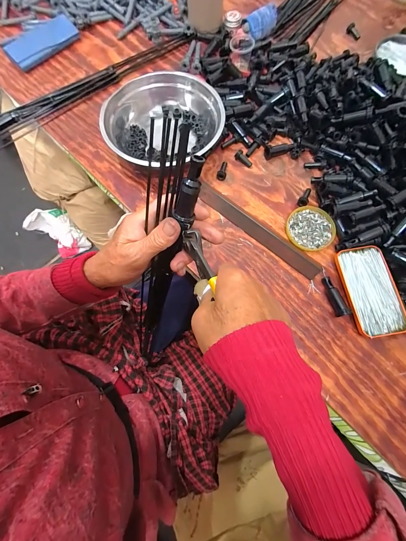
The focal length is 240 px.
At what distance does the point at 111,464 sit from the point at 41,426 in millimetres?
80

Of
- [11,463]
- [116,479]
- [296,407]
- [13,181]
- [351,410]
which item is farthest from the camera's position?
[13,181]

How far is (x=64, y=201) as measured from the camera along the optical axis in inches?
38.95

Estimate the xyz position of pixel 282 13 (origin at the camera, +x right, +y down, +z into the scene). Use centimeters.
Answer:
(19.9, -64.6, 60.7)

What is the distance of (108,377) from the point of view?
397 mm

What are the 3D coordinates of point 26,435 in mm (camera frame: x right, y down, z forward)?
(-139, 130, 190)

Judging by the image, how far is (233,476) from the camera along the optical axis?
738mm

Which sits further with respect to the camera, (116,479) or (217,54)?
(217,54)

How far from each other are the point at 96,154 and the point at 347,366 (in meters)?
0.594

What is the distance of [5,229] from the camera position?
1.277m

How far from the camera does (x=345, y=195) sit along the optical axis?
43.6 cm

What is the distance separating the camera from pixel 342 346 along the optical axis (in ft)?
1.252

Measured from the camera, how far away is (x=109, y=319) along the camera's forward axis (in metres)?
0.431

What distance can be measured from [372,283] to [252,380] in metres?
0.366

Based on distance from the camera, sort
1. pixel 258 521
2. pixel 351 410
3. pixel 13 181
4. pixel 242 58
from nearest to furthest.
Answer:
pixel 351 410
pixel 258 521
pixel 242 58
pixel 13 181

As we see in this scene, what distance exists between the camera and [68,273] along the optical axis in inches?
10.95

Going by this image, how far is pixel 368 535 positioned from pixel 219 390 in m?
0.381

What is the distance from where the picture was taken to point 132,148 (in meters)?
0.475

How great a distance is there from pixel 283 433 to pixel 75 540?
0.146m

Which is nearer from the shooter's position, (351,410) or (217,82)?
(351,410)

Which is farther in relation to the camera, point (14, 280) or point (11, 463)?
point (14, 280)

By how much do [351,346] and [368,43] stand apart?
2.367 ft

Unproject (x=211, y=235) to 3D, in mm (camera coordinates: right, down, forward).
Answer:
(9, -37, 258)
